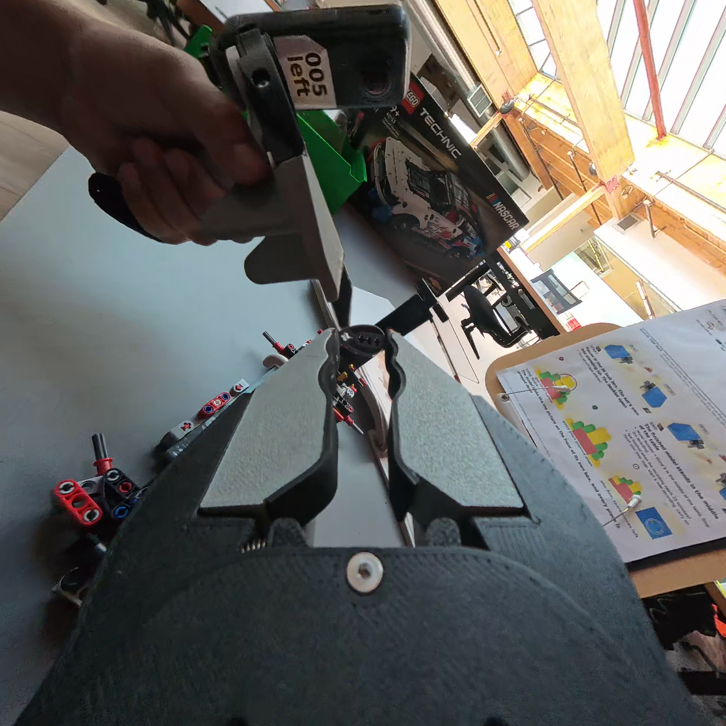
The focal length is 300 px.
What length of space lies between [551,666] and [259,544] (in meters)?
0.051

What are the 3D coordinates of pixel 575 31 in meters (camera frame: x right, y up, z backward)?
(3.078, 4.802, -4.409)

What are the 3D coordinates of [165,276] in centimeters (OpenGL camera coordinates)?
(-17.1, 7.5, -26.4)

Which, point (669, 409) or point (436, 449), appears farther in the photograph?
point (669, 409)

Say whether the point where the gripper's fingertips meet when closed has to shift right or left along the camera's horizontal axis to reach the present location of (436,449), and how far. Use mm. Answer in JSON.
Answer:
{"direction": "right", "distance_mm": 19}

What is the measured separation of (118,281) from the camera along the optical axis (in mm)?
232

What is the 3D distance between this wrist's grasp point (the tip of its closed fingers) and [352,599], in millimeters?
117

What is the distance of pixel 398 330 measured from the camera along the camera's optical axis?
0.270 m

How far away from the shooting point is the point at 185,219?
17.4 cm

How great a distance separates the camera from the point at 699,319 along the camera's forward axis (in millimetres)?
478

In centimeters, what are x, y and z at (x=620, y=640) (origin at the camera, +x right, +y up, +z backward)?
(3.9, -4.2, -4.6)

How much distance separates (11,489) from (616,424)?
23.46 inches

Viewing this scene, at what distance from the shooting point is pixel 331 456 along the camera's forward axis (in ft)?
0.250

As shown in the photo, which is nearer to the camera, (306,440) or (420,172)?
(306,440)

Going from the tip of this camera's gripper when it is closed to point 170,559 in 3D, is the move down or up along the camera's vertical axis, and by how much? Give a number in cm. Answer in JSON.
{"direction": "down", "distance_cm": 4.9}

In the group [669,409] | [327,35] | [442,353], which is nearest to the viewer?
[327,35]

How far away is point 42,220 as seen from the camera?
0.719 ft

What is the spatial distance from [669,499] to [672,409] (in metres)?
0.121

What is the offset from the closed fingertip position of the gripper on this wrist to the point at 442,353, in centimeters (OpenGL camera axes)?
(16.2, 0.5, -46.3)

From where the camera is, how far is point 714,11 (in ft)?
14.749

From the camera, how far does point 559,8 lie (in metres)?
4.189

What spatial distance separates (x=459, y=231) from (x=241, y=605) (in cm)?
79.3

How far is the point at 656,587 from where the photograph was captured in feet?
1.152

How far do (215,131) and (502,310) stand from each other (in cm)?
290.7

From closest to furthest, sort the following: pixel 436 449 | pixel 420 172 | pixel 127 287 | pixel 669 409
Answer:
1. pixel 436 449
2. pixel 127 287
3. pixel 669 409
4. pixel 420 172

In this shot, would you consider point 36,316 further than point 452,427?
Yes

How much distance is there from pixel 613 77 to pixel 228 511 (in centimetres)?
781.7
